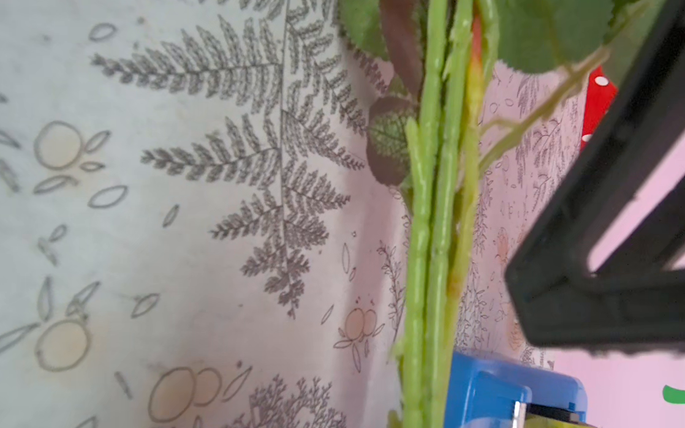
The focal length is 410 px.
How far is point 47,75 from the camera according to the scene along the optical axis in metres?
0.086

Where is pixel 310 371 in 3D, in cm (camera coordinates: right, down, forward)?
(-0.9, 4.6, 12.9)

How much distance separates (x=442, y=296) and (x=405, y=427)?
2.7cm

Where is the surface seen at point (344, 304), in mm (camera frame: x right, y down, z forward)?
(2, 29, 140)

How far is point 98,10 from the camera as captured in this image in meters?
0.092

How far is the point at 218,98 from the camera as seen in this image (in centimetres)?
10.9

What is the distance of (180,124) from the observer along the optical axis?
102 mm

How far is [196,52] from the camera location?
0.345 feet

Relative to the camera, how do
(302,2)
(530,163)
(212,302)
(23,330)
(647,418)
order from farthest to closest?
1. (647,418)
2. (530,163)
3. (302,2)
4. (212,302)
5. (23,330)

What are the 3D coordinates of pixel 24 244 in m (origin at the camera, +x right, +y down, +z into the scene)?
(-0.054, 0.005, 0.083)

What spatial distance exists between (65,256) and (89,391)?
0.082ft

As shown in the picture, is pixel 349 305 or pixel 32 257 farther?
pixel 349 305

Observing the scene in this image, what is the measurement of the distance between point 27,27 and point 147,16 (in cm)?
2.1

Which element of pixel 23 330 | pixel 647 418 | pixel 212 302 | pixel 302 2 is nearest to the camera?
pixel 23 330

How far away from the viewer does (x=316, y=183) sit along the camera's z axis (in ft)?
0.431

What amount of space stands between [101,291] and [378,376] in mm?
97

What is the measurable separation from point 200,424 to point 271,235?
47mm

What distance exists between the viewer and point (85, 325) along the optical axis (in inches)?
3.50

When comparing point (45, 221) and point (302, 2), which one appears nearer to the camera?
point (45, 221)

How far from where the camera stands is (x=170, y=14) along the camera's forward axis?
0.101m

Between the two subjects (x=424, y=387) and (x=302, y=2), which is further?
(x=302, y=2)

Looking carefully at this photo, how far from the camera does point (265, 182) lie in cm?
11.8
